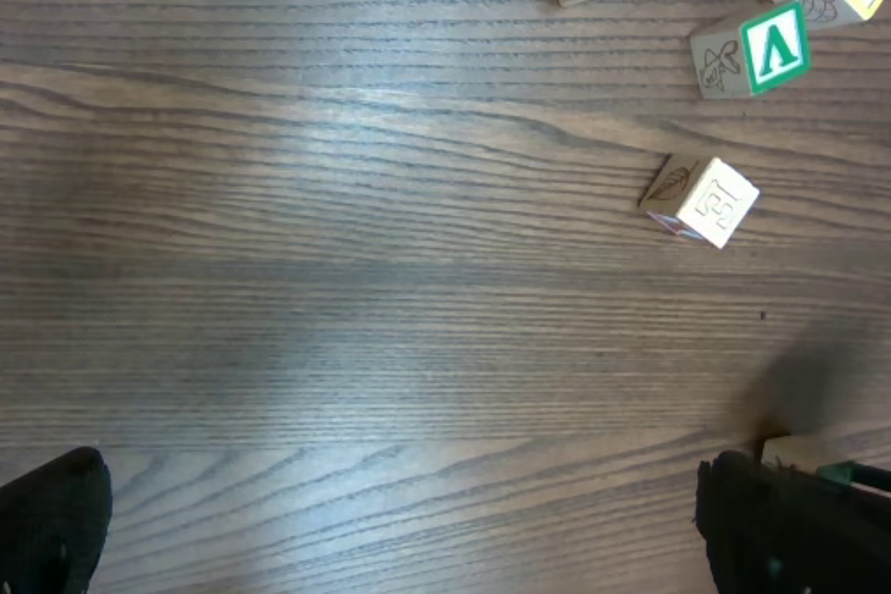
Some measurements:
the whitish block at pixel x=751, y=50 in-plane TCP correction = 144 millimetres to the right, 55 millimetres up
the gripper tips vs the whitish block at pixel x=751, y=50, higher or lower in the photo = lower
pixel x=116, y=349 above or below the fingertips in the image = above
